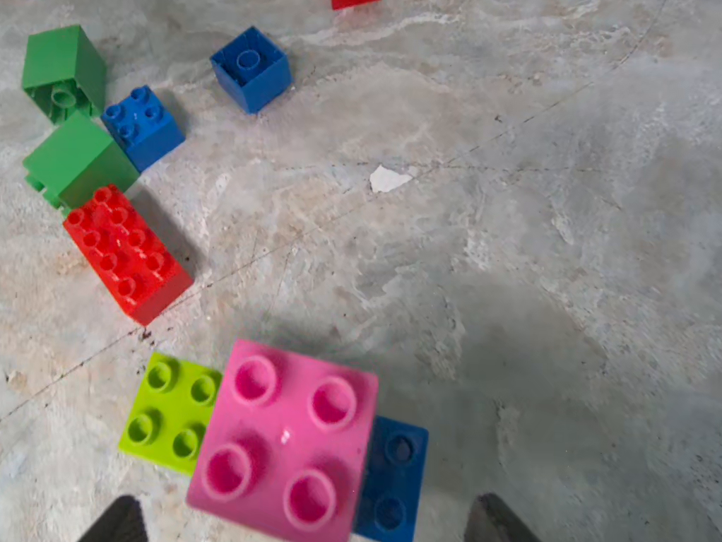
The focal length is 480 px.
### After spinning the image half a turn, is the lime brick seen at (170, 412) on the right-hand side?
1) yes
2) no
1

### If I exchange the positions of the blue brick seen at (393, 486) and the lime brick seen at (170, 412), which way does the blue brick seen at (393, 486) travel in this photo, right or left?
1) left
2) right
1

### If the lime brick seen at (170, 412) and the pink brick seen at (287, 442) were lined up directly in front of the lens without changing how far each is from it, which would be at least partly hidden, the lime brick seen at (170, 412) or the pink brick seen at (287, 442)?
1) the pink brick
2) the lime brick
2

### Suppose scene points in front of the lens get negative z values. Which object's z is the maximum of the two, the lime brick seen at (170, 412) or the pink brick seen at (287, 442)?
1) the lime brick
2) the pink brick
2

